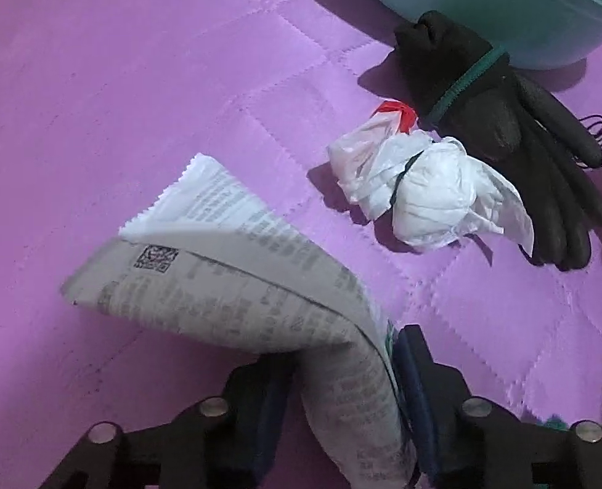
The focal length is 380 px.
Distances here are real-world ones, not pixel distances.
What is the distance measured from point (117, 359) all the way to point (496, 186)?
147 mm

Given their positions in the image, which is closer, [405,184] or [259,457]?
[259,457]

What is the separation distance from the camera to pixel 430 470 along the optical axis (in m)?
0.064

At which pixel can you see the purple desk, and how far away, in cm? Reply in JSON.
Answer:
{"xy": [103, 58], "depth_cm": 16.6}

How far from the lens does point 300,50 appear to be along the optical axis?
0.183 m

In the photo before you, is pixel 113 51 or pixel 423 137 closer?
pixel 423 137

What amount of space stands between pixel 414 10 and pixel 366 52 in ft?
0.143

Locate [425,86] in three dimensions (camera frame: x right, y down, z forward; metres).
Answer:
(0.056, -0.073, 0.158)

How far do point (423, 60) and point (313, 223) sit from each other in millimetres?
87

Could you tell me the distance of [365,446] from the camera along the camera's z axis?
89 mm

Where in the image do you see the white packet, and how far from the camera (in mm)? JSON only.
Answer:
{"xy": [250, 287], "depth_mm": 90}

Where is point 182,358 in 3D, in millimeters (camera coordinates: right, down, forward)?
(-41, 39, 122)

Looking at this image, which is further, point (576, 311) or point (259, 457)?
point (576, 311)

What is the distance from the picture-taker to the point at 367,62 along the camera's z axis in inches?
7.29

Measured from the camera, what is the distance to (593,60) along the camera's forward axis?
22.8cm

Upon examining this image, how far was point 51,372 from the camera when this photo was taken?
0.112 m

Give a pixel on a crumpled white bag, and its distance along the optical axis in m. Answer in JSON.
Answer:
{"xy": [423, 194], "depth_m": 0.119}

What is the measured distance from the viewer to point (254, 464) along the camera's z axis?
6.6 centimetres

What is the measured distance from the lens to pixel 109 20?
17.8cm

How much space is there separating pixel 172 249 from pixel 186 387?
0.169 ft
